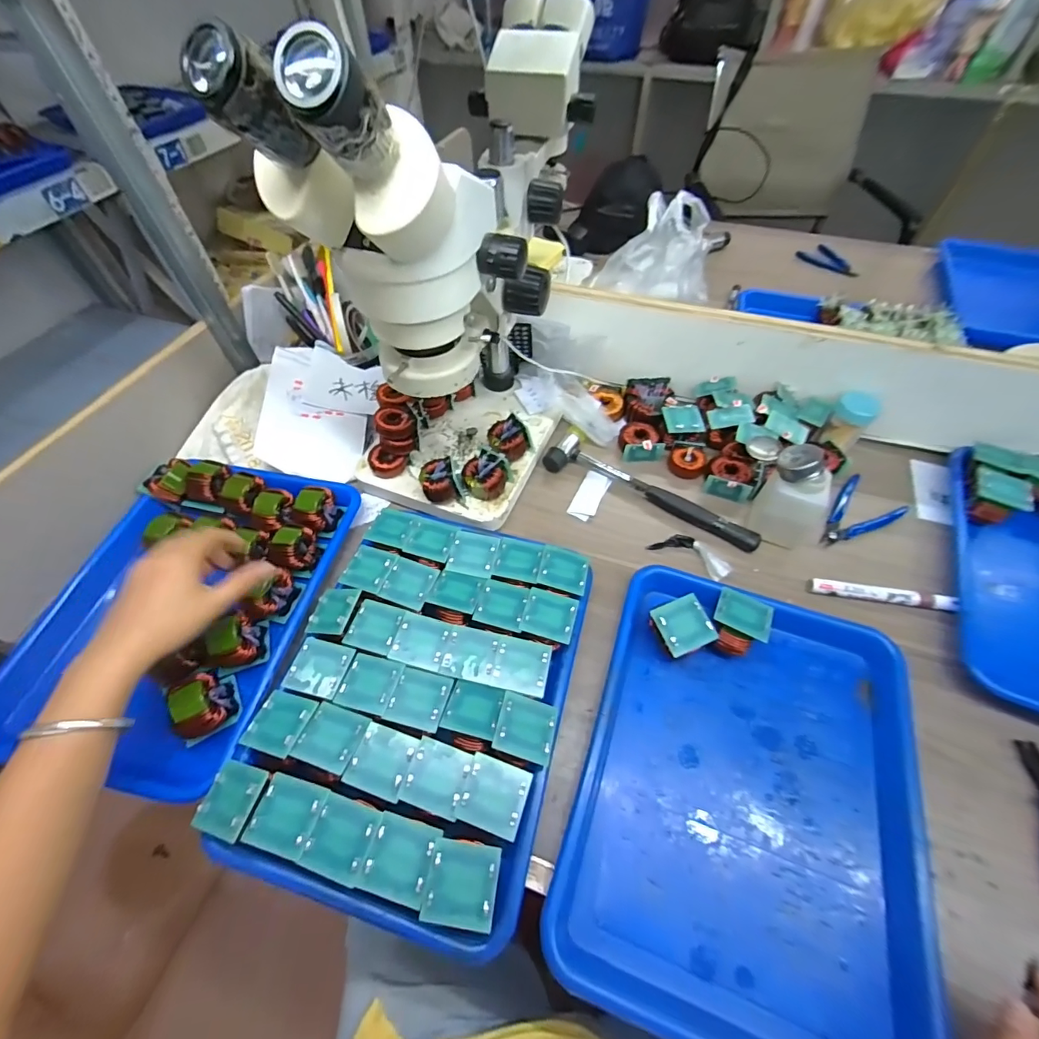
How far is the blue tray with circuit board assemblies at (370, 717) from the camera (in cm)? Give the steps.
Endpoints: (443, 520), (346, 914)
True size ≈ 35.1 cm
Size in the image = √((443 - 346)² + (914 - 520)²) = 406 px
Focal length ≈ 450 px
Distance from the camera = focal length × true size / size in the image = 450 × 35.1 / 406 = 38.9 cm
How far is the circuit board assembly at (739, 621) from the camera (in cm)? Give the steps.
Endpoints: (730, 588), (730, 656)
True size ≈ 6.4 cm
Size in the image = 656 - 588 = 68 px
Distance from the camera = focal length × true size / size in the image = 450 × 6.4 / 68 = 42.4 cm
